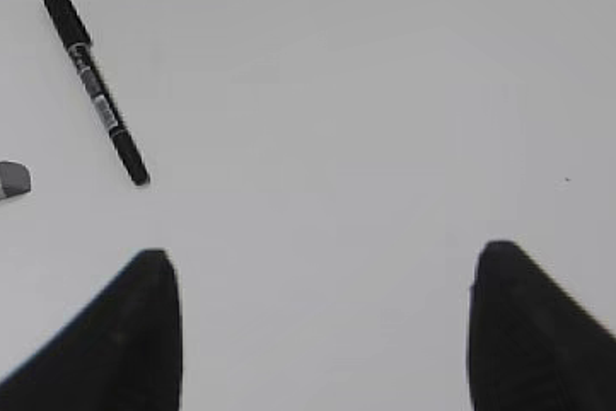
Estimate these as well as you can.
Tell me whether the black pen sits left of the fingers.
Yes.
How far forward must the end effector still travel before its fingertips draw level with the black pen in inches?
Approx. 11.7 inches.
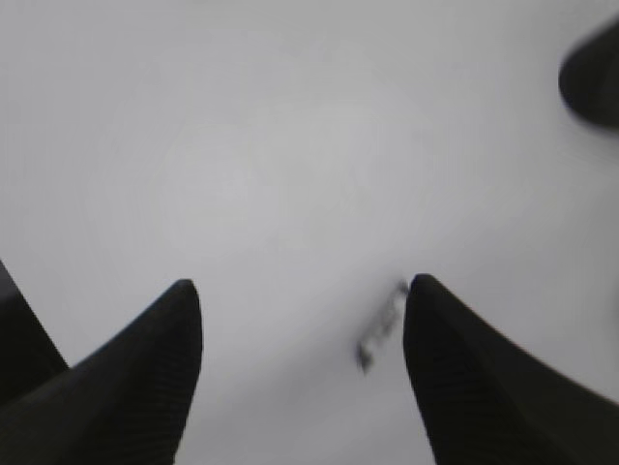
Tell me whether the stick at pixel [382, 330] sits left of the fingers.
No.
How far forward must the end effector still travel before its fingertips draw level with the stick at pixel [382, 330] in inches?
Approx. 5.9 inches.
